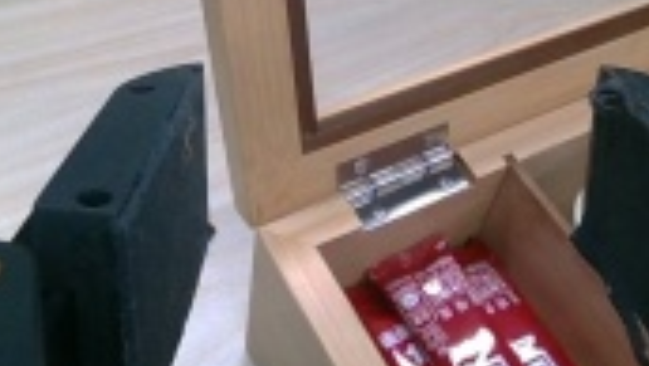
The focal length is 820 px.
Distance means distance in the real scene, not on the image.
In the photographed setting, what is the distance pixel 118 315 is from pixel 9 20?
0.321 m

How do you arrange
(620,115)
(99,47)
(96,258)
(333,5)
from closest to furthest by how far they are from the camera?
(96,258), (620,115), (333,5), (99,47)

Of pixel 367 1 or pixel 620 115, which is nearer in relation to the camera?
pixel 620 115

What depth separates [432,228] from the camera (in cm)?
25.0

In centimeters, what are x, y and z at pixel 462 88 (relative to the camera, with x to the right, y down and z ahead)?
(4.1, -2.8, 24.2)

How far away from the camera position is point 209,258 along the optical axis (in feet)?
0.992

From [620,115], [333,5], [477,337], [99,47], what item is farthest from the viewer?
[99,47]

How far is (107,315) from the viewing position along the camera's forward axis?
0.251 feet

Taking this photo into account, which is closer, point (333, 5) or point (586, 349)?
point (333, 5)

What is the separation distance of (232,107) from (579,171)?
126 mm

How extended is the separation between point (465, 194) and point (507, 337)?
0.138 feet

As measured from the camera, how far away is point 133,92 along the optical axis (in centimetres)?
9.9

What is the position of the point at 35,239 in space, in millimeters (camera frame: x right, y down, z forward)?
(-26, 5, 76)

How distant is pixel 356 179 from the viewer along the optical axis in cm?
23.6

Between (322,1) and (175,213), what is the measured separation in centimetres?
13.0

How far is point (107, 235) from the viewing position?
7.4 centimetres

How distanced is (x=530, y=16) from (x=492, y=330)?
95 mm

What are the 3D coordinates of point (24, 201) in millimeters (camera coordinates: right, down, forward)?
(-111, 7, 308)

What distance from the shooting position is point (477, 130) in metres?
0.250

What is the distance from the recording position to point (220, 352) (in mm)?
282

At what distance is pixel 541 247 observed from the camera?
0.807 feet

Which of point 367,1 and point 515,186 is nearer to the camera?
point 367,1

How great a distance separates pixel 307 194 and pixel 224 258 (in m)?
0.084
